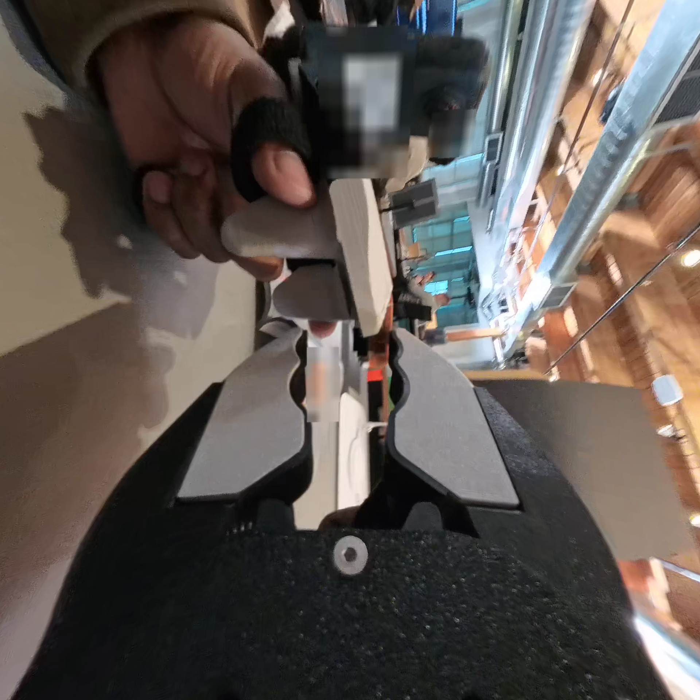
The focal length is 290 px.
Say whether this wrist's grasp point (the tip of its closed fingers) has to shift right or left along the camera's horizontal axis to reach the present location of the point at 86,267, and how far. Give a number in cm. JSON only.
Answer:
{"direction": "left", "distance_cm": 12.5}

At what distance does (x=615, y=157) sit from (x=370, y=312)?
356.0cm

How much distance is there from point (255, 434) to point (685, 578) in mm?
5030

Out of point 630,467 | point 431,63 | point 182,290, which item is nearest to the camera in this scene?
point 431,63

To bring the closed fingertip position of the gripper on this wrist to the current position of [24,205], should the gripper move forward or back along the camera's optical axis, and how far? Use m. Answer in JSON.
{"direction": "back", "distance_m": 0.024}

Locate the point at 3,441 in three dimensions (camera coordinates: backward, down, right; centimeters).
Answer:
(-10.8, 3.3, -12.7)

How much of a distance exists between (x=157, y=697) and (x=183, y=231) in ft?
0.55

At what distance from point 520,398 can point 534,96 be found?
19.553 feet

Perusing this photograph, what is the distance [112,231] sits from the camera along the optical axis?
0.503 feet

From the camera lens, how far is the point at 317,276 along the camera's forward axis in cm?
17.7

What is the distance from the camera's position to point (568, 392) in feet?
1.81

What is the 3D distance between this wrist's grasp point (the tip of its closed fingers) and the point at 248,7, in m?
0.39

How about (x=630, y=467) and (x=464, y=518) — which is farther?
(x=630, y=467)

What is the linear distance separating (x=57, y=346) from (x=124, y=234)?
70mm

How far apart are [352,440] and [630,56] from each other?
16.812 feet

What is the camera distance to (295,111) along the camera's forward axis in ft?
0.34

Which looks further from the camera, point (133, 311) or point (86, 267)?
point (133, 311)

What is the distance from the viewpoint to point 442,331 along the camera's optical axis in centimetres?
397.4

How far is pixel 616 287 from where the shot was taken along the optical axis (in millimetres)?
3910

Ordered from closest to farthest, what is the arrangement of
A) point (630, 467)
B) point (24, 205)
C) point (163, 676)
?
1. point (163, 676)
2. point (24, 205)
3. point (630, 467)

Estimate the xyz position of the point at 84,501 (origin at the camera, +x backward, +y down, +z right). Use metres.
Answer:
(-0.129, 0.067, -0.117)

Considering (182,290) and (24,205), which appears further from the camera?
(182,290)

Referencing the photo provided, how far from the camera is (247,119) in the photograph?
104 millimetres

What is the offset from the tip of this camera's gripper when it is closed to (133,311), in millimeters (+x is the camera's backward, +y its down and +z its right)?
(-15, -13, -118)

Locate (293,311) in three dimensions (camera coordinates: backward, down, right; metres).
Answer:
(-0.179, -0.023, -0.034)

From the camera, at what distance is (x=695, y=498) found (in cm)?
303.3

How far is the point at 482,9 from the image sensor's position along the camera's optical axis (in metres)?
4.90
